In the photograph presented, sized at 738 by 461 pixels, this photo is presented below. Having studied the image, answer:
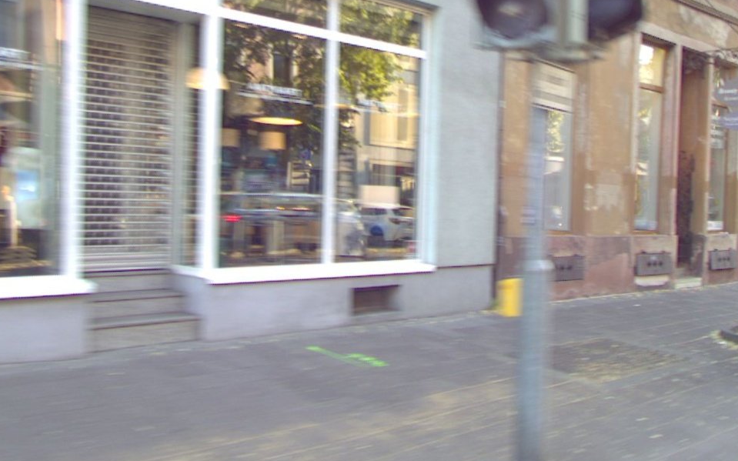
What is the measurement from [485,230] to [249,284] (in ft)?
10.9

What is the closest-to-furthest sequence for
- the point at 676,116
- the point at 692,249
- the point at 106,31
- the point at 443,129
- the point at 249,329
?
1. the point at 249,329
2. the point at 106,31
3. the point at 443,129
4. the point at 676,116
5. the point at 692,249

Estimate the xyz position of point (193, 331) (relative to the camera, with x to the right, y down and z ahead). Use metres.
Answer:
(-1.52, 0.83, 6.53)

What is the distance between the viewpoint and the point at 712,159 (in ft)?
43.3

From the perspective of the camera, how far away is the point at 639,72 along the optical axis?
11.5 metres

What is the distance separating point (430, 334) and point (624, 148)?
214 inches

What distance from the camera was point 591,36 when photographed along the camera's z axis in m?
3.84

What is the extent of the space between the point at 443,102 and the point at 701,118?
6461 millimetres

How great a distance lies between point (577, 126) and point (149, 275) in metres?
6.55

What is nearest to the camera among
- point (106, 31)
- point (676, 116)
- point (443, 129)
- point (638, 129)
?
point (106, 31)

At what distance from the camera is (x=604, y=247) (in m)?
11.0

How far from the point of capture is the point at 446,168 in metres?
8.48

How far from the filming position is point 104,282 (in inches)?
257

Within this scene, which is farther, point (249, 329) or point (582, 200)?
point (582, 200)

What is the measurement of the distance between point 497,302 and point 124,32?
16.9 feet

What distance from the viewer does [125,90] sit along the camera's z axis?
6.58m

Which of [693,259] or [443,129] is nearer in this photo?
[443,129]

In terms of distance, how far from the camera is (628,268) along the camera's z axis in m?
11.4

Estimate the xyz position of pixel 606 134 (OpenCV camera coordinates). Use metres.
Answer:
(3.34, -1.32, 10.98)

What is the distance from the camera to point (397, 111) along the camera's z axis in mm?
8630

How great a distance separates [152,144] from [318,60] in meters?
3.96

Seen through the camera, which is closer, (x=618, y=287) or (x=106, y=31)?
(x=106, y=31)

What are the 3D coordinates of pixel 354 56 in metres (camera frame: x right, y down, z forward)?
(-0.22, -2.29, 10.40)
